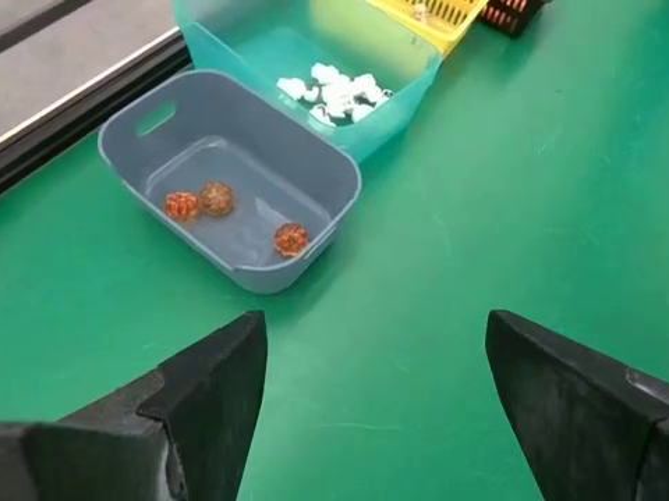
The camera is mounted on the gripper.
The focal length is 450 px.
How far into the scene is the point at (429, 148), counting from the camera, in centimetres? 39.6 cm
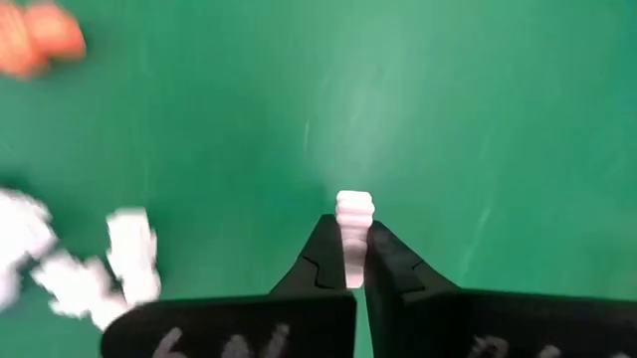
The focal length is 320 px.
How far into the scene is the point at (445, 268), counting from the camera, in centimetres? 14.6 cm
